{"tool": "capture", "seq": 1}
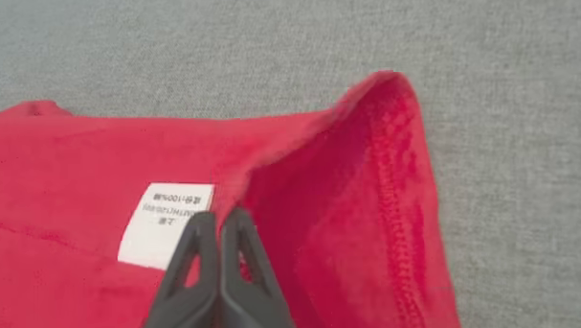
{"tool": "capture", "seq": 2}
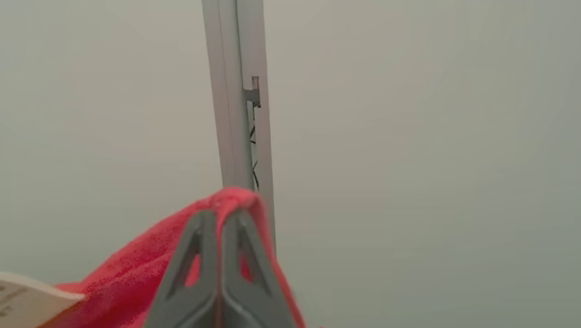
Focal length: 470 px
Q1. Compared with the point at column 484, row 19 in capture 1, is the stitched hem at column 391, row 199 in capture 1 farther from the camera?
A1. No.

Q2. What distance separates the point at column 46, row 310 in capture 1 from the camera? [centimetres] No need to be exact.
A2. Roughly 15 cm.

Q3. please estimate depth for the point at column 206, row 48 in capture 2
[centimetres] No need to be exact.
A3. Roughly 52 cm.

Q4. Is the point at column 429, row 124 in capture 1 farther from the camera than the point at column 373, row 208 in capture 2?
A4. No.

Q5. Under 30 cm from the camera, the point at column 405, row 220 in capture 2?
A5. No.

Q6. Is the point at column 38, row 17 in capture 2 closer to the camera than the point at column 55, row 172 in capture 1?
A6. No.

